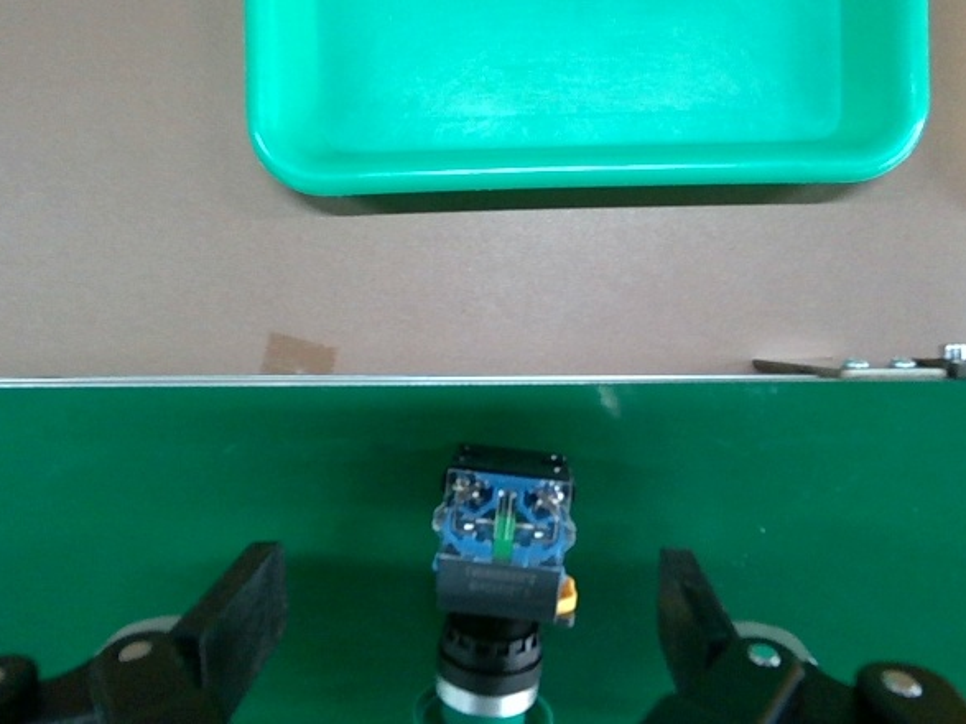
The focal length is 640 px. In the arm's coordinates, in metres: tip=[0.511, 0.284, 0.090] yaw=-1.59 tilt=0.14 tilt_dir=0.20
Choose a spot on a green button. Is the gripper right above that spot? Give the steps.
Green button: at (502, 547)
Where the gripper would land: (477, 563)
Gap right in the image ≈ 0.008 m
Gap up in the image ≈ 0.010 m
Image right, in the arm's axes = (cos(yaw), sin(yaw)) = (cos(-1.59), sin(-1.59)) = (-0.019, -1.000)
Image up, in the arm's axes = (-sin(yaw), cos(yaw)) = (1.000, -0.019)
Move = gap right · image right + gap up · image up = 0.008 · (-0.019, -1.000) + 0.010 · (1.000, -0.019) = (0.010, -0.008) m
Target = tip + move = (0.511, 0.284) + (0.010, -0.008) = (0.521, 0.276) m
Distance to move = √(0.010² + (-0.008)²) = 0.013 m
Lined up (within 0.02 m)? 0.013 < 0.02, so yes
